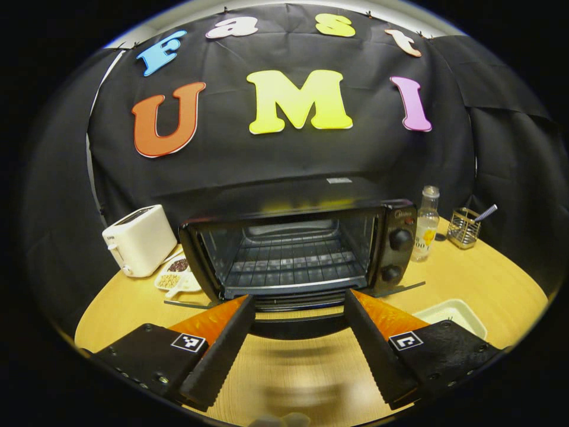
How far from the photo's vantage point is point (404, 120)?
0.509 meters

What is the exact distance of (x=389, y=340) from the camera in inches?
2.40

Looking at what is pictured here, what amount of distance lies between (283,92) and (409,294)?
27.56 inches

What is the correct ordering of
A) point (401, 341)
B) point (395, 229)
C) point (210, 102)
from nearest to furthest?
point (401, 341) < point (395, 229) < point (210, 102)

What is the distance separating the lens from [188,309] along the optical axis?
0.932 feet

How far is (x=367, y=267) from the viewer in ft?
0.845

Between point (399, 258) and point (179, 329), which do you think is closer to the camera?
point (179, 329)

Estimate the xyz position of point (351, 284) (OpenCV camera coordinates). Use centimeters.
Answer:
(10.7, 13.0, 27.2)

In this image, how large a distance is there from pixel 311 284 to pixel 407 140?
64.6 cm

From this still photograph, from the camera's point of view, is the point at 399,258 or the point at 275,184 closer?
the point at 399,258

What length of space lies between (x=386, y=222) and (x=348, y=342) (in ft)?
0.653

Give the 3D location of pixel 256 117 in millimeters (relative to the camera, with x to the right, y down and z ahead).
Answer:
(-95, -344, 527)

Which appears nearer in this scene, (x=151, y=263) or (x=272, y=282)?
(x=272, y=282)

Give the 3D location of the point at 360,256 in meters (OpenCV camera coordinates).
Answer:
(0.123, 0.080, 0.286)

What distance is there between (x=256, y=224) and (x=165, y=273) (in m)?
0.339

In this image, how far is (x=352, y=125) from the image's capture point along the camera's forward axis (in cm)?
53.6

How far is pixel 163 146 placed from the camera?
1.685ft

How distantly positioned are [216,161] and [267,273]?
0.428 m

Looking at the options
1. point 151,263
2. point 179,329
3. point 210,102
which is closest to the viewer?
point 179,329

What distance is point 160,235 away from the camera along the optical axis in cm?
46.6

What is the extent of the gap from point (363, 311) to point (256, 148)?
0.566 meters

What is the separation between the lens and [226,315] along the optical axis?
10.6 cm

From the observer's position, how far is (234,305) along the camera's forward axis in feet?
0.410
